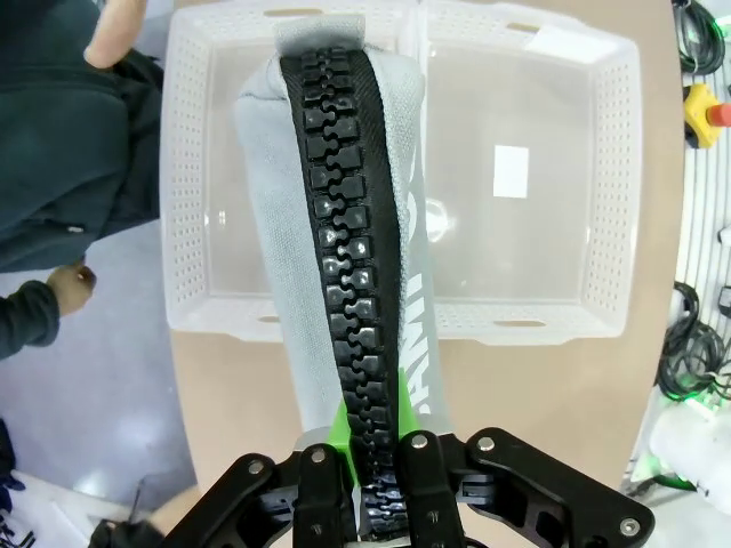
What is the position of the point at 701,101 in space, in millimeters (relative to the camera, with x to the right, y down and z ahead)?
(499, -267, 426)

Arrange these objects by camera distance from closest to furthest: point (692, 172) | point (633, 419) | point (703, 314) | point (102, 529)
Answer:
1. point (633, 419)
2. point (692, 172)
3. point (703, 314)
4. point (102, 529)

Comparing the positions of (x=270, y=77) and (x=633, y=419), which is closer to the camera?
(x=270, y=77)

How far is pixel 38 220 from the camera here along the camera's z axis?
352 mm

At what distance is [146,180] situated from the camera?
54.7cm

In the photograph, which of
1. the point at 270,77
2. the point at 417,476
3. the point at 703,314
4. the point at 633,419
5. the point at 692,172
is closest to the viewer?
the point at 417,476

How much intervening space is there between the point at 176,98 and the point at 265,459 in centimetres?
32.4

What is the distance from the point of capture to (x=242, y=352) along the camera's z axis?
42.7 cm

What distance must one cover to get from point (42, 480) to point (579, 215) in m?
2.573

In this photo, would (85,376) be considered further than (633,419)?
Yes

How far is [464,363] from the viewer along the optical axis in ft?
1.409

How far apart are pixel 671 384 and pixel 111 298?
1.626 m

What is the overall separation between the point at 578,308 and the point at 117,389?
1.610 m

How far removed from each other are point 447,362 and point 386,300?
0.343 m

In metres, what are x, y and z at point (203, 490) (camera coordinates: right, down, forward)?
(-0.214, 0.277, 0.470)

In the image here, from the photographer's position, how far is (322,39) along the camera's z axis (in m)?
0.110

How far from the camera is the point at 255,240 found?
0.398 meters

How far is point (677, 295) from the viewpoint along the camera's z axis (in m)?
0.546

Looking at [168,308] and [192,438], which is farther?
[192,438]

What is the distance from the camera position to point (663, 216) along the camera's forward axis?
15.49 inches

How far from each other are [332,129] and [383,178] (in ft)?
0.057

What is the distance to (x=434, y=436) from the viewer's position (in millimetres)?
107

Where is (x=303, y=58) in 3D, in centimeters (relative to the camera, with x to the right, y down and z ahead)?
(-1.7, -6.1, 10.2)
